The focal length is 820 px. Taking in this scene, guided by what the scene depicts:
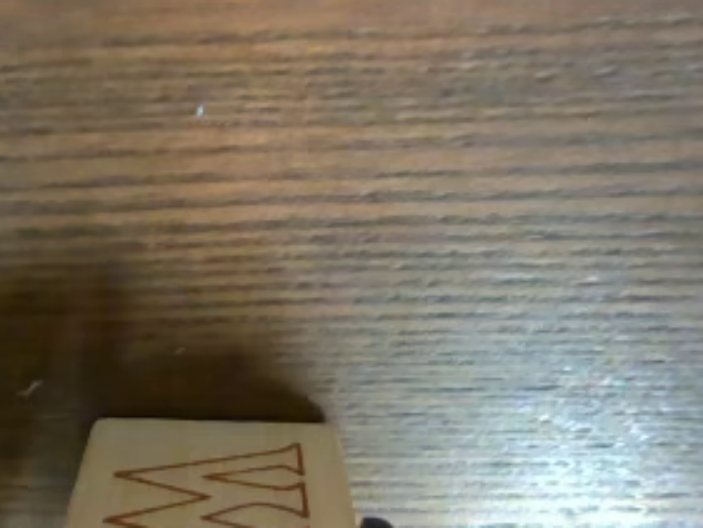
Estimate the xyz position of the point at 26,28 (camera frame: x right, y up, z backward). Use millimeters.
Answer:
(-33, 24, -79)

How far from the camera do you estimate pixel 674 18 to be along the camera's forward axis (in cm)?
9.0

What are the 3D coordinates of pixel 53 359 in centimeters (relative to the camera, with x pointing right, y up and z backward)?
(-3.6, -1.1, -9.3)

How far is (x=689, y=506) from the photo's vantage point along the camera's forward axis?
0.372ft

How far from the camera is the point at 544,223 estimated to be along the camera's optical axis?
96 mm

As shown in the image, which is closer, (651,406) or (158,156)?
(158,156)

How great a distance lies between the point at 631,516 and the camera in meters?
0.11

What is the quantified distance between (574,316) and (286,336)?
33 mm

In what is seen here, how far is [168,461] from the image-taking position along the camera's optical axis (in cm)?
8.9

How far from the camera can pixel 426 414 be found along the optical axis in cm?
10.3

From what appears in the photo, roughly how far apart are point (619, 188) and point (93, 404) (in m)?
0.07

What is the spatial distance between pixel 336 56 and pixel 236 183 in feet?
0.06

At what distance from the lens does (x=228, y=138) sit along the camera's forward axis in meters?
0.09

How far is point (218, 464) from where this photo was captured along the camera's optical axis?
0.294 feet

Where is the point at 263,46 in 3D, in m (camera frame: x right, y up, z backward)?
(-0.009, 0.022, -0.084)

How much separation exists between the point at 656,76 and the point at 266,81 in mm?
40

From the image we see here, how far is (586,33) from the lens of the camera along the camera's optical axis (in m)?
0.09

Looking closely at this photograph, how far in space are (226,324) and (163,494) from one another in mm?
21

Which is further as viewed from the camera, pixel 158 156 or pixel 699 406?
pixel 699 406
